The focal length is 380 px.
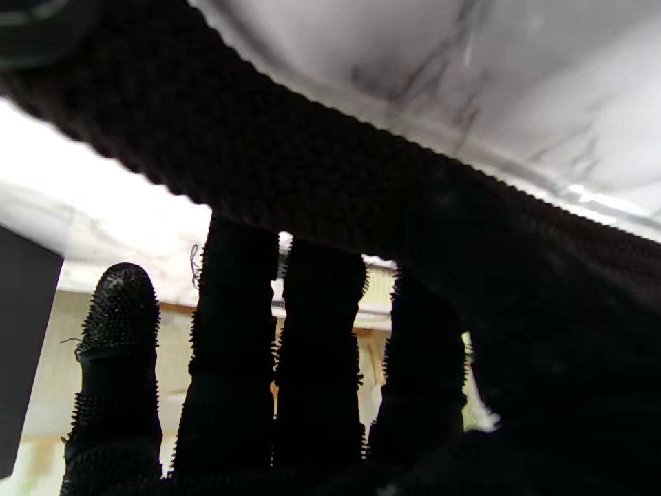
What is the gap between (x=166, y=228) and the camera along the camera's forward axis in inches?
7.47

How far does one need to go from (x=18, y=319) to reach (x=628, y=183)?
0.30 metres

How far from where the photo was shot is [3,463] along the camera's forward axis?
0.676ft

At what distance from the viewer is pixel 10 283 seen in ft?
0.67

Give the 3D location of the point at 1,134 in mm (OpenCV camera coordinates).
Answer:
(-103, -36, 109)

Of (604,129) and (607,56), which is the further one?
(604,129)

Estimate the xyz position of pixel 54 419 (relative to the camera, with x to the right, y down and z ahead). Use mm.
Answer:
(-352, 220, 446)

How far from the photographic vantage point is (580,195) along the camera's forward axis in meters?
0.14

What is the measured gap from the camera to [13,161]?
0.12 m

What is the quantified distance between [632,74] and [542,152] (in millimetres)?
31

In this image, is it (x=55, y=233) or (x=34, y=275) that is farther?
(x=34, y=275)

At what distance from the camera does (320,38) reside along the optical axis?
75 mm

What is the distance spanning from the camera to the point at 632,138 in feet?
0.34

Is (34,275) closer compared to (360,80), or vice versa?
(360,80)

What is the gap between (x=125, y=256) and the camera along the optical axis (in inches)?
9.75

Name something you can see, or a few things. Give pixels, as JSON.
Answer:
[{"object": "dark belt", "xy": [280, 178]}]

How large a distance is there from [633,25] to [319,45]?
5.7 centimetres
